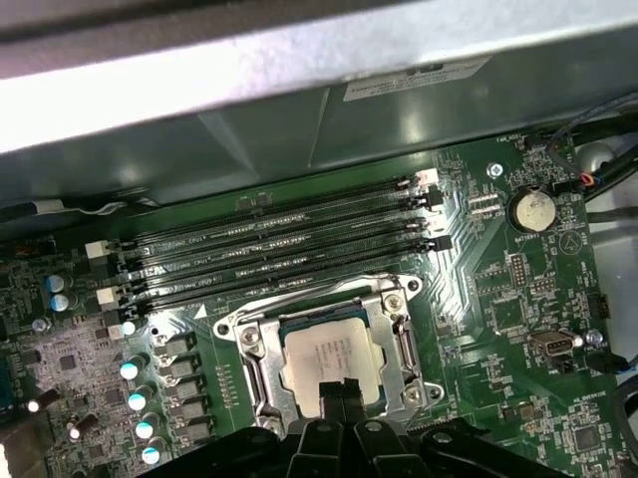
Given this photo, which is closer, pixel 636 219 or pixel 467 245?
pixel 467 245

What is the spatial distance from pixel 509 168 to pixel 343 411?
144 mm

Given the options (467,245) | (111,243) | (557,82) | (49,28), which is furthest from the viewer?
(467,245)

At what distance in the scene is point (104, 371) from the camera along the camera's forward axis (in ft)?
0.613

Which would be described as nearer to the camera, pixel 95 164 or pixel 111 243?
pixel 95 164

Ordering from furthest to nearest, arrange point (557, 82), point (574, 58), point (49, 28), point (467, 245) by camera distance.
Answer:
point (467, 245) > point (557, 82) > point (574, 58) > point (49, 28)

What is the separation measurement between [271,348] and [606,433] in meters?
0.181

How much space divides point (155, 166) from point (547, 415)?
0.219 metres

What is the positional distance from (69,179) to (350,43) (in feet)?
0.359

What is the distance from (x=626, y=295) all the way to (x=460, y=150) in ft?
0.418

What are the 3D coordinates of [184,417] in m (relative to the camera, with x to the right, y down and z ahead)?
(-0.062, 0.082, 0.183)

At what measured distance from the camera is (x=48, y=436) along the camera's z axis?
185 millimetres

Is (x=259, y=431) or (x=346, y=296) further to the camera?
(x=346, y=296)

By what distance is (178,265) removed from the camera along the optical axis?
0.609 ft

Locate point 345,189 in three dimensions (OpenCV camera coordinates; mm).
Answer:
(14, -26, 189)

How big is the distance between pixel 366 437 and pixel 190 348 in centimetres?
10.8

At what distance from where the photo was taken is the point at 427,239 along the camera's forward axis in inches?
7.36

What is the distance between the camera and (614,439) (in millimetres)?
205

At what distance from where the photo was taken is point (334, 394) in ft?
0.467

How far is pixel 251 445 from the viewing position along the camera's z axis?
0.098m

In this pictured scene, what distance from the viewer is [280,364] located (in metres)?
0.185

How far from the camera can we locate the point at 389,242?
191 mm

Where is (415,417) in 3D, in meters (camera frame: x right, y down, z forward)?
(0.049, 0.087, 0.196)
